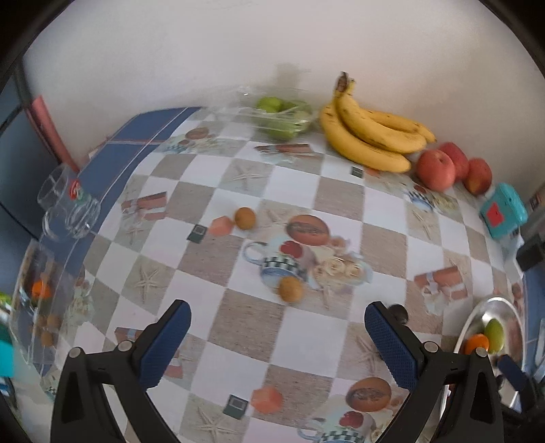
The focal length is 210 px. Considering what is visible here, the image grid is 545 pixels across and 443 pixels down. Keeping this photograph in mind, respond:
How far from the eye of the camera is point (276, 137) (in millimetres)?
321

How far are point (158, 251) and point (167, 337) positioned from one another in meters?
0.187

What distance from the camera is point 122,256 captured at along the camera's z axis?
0.229 meters

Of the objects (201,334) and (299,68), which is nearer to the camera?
(201,334)

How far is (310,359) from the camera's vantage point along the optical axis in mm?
177

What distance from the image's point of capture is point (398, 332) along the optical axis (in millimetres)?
75

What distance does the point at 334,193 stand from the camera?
26.7 cm

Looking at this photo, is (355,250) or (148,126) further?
(148,126)

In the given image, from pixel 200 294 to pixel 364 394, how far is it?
203mm

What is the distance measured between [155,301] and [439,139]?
57.0cm

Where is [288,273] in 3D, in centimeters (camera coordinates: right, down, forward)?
(1.3, 3.6, 21.9)

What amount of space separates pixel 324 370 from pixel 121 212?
350 millimetres

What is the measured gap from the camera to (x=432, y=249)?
226mm

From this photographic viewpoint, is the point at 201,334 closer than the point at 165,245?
Yes

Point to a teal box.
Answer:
(502,211)

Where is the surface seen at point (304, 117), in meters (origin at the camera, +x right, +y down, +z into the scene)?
(0.043, -0.186, 0.276)

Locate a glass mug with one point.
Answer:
[68, 204]

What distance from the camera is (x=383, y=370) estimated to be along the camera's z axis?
165mm

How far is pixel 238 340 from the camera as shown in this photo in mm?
186

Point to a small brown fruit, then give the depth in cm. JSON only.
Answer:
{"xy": [291, 288], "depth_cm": 19.2}

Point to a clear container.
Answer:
(37, 306)
